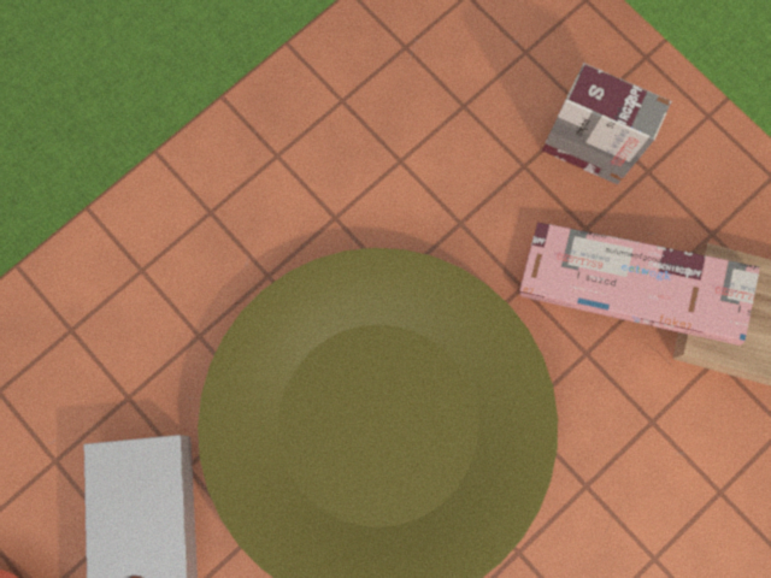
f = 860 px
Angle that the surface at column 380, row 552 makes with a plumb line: 70 degrees
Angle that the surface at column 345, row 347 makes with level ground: 0 degrees
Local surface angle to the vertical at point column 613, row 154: 0 degrees
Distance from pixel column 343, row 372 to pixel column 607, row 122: 8.3 inches
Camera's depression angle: 78 degrees
